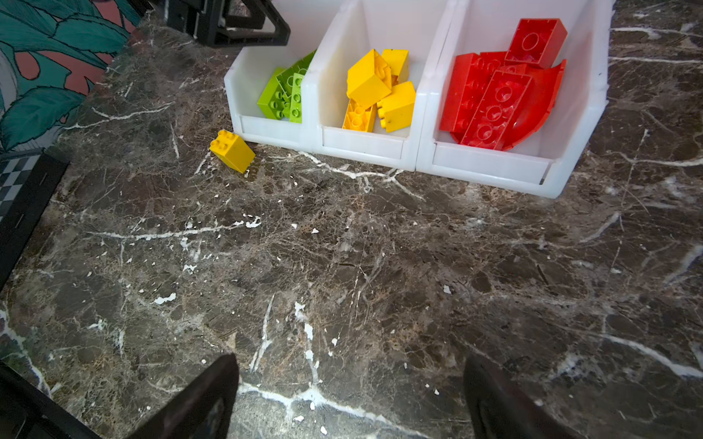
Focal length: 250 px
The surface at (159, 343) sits 27.9 centimetres from the camera.
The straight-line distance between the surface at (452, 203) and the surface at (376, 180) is 8.5 centimetres.
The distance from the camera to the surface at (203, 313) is 27.9 centimetres.
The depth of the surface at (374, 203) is 27.5 centimetres.
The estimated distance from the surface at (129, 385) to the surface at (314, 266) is 24.1 centimetres.
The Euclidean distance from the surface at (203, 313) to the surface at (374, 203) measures 22.6 centimetres.
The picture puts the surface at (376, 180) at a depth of 28.5 centimetres.
